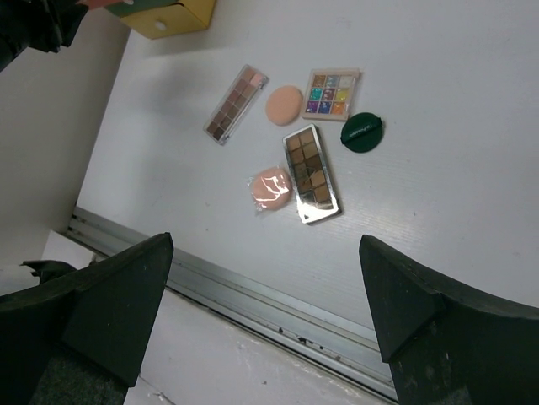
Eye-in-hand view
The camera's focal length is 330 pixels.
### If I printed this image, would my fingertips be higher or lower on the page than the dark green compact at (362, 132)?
Lower.

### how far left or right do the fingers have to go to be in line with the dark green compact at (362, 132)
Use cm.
Right by 10.9cm.

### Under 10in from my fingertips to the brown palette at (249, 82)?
No.

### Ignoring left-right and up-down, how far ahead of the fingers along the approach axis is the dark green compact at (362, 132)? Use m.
0.245m.

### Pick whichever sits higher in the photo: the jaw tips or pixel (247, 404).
The jaw tips.

